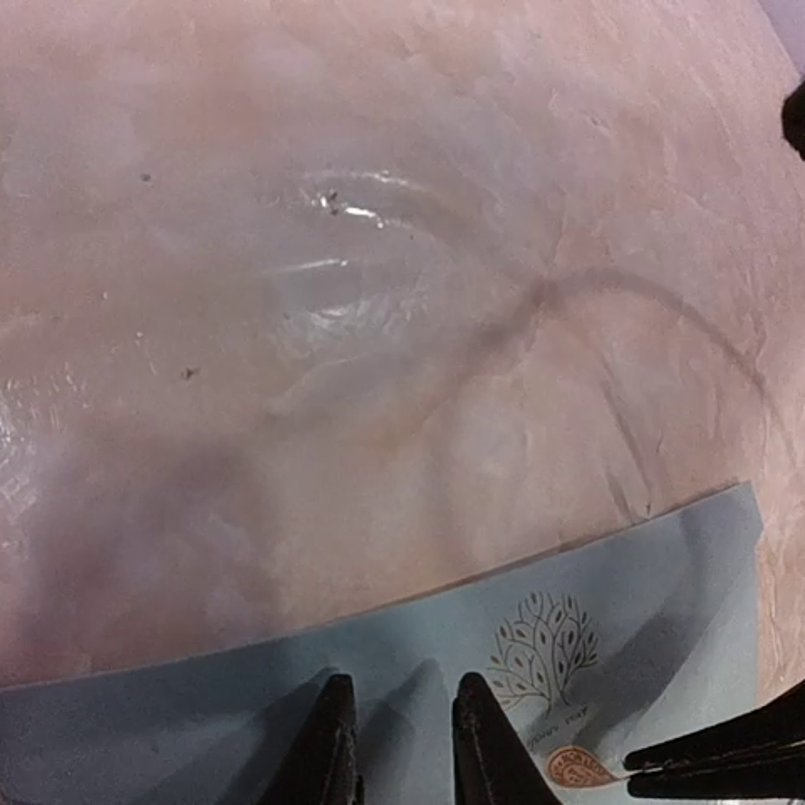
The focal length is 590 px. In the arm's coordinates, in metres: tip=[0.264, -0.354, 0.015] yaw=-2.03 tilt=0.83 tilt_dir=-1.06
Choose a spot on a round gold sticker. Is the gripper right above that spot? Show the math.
Round gold sticker: at (572, 767)
Going straight down, the gripper lands at: (380, 686)
Offset right in the picture ≈ 0.053 m
Offset up in the picture ≈ -0.033 m
Picture right, in the arm's axes = (cos(yaw), sin(yaw)) = (cos(-2.03), sin(-2.03)) = (-0.443, -0.896)
Picture up, in the arm's axes = (-sin(yaw), cos(yaw)) = (0.896, -0.443)
Move = offset right * picture right + offset up * picture up = 0.053 * (-0.443, -0.896) + (-0.033) * (0.896, -0.443) = (-0.053, -0.033) m
Target = tip + move = (0.264, -0.354) + (-0.053, -0.033) = (0.211, -0.387) m
Distance to move = sqrt((-0.053)^2 + (-0.033)^2) = 0.062 m
Lined up (within 0.02 m)? 0.062 >= 0.02, so no
